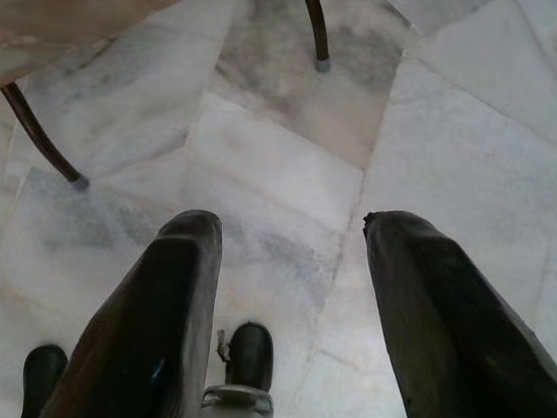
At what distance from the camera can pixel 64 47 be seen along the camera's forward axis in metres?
0.45

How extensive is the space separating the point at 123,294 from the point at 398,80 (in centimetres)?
71.4

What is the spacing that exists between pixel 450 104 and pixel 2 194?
0.78 meters

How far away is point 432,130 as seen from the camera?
688 millimetres

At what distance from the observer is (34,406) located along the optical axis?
59.3 cm

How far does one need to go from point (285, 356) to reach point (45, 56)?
0.52m

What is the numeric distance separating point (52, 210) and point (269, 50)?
0.46m

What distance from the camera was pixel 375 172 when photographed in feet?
2.22

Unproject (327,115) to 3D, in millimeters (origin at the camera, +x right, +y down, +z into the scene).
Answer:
(83, -159, 689)

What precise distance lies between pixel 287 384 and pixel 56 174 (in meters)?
0.51

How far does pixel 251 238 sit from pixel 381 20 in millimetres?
448

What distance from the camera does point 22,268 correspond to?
0.66 m

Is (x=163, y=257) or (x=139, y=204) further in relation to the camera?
(x=139, y=204)

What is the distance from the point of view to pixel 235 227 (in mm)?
665

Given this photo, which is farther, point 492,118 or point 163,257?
point 492,118

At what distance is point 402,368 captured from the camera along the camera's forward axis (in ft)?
0.26

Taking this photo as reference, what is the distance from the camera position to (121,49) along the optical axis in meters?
0.71

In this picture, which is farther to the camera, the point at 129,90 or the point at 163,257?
the point at 129,90

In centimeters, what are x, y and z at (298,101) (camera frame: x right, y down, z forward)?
(3.3, -18.4, 69.2)

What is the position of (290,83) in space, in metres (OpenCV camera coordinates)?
(0.020, -0.217, 0.696)

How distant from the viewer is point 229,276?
0.66 m
